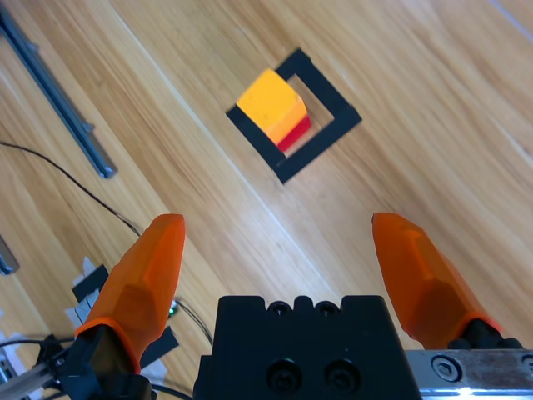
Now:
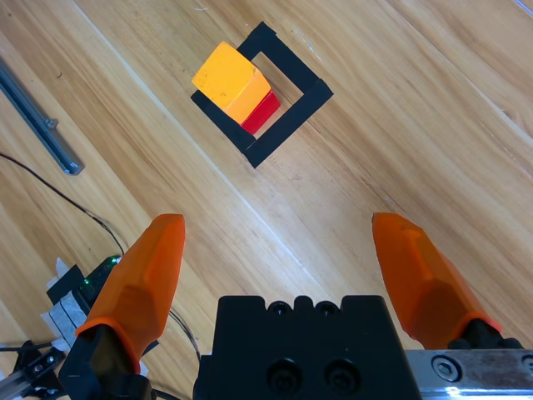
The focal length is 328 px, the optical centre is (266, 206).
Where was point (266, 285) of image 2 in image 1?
[287, 295]
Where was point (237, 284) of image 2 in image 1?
[259, 293]
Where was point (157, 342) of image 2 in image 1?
[177, 344]
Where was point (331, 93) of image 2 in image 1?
[360, 119]
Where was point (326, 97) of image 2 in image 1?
[354, 122]
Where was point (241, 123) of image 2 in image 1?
[276, 143]
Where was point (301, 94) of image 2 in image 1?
[332, 118]
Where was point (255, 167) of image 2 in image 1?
[283, 183]
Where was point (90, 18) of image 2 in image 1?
[133, 32]
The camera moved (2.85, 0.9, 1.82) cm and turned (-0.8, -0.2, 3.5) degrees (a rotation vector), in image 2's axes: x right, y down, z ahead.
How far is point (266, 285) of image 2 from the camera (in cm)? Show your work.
Same point in image 1: (287, 295)
Lens distortion: small
Without the rotation = (287, 295) rotated by (0.8, 0.2, -3.5) degrees = (293, 289)
Parallax in x = 293 - 266 = 27 px
Pixels from centre = 293 - 266 = 27 px
Depth = (focal length * move right - pixels from centre * move ahead) / parallax = (328 * 2.85 - 27 * 1.82) / 27 = (934.8 - 49.14) / 27 = 885.66 / 27 = 32.8 cm
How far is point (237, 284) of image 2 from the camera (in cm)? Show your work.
Same point in image 1: (259, 293)
Lens distortion: small
Without the rotation = (259, 293) rotated by (0.8, 0.2, -3.5) degrees = (265, 288)
Parallax in x = 265 - 237 = 28 px
Pixels from centre = 265 - 266 = -1 px
Depth = (focal length * move right - pixels from centre * move ahead) / parallax = (328 * 2.85 - (-1) * 1.82) / 28 = (934.8 - (-1.82)) / 28 = 936.62 / 28 = 33.5 cm
